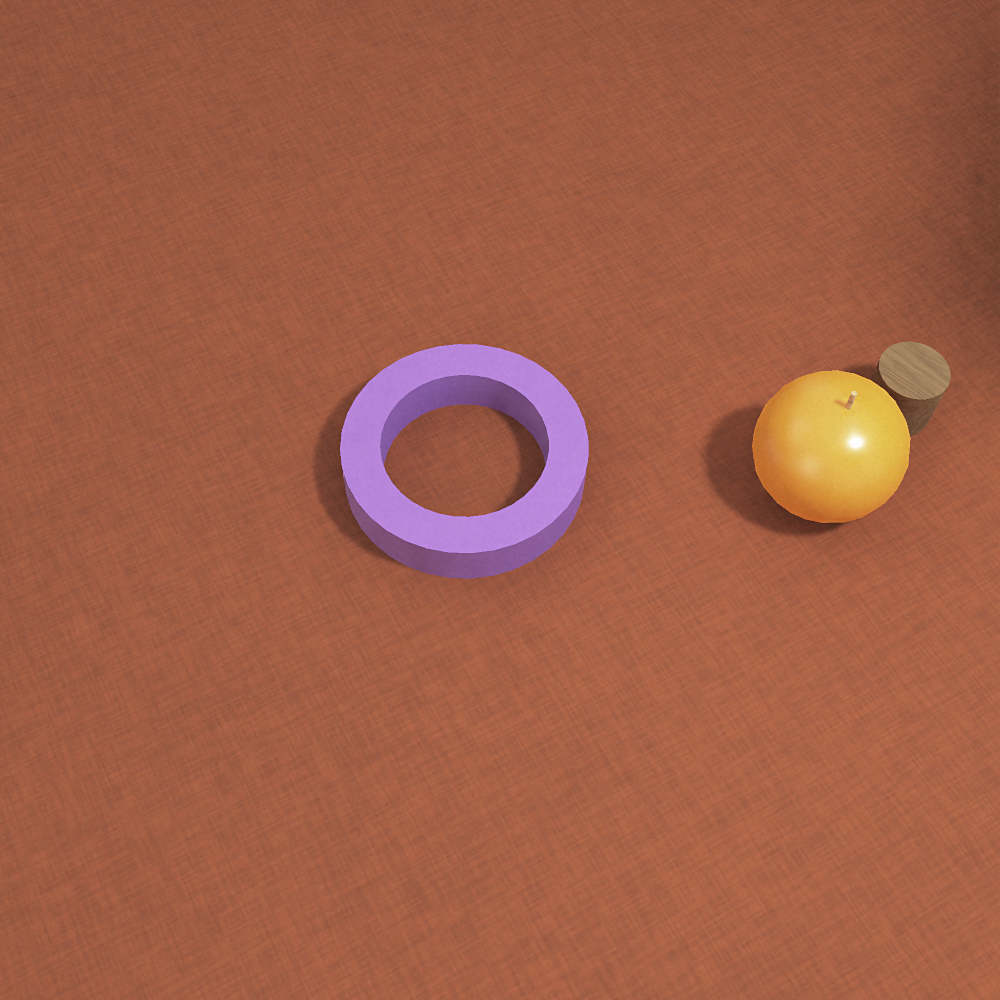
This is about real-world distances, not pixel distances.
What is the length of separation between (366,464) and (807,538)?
20.2 cm

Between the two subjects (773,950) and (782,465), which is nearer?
(773,950)

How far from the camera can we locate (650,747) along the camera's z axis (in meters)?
0.531

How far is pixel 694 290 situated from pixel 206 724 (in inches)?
12.71

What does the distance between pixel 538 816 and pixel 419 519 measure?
13.5 centimetres

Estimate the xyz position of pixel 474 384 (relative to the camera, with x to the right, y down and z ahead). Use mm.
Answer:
(-12, -54, 602)

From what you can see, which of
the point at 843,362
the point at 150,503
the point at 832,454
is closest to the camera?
the point at 832,454

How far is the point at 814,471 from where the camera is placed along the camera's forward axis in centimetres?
54.2

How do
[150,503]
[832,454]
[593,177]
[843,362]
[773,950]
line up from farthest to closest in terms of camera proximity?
1. [593,177]
2. [843,362]
3. [150,503]
4. [832,454]
5. [773,950]

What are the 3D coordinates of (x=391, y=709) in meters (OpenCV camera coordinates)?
(-0.046, 0.088, 0.537)

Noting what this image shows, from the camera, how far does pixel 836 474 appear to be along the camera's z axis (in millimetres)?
540

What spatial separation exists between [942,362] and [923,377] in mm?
14

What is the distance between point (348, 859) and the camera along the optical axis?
0.505 m

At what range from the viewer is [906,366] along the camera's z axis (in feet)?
1.946

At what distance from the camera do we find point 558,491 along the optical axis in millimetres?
565

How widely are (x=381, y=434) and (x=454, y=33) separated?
298 mm

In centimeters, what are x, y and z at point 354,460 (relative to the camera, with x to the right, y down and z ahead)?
(-6.5, -1.8, 57.1)

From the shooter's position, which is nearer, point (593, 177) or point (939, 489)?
point (939, 489)

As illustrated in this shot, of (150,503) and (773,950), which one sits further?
(150,503)

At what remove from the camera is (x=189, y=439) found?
0.603m

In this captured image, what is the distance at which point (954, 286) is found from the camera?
0.659 metres

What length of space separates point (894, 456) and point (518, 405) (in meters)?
0.171

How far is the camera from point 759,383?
2.054 ft
